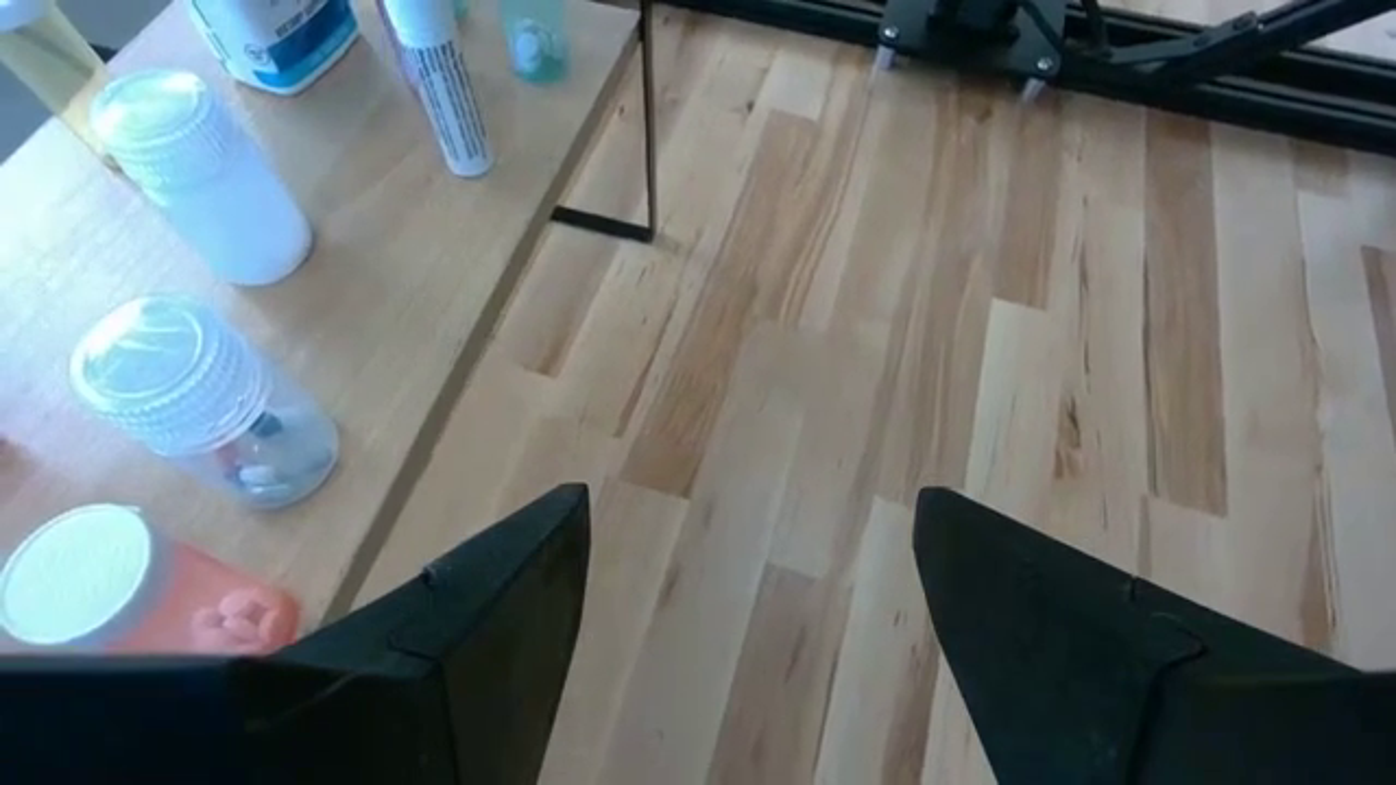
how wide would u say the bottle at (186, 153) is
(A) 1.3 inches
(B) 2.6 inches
(A)
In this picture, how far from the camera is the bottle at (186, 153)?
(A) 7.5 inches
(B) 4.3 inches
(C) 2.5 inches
(A)
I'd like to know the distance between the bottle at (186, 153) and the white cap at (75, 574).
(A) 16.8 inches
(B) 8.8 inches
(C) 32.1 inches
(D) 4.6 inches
(D)
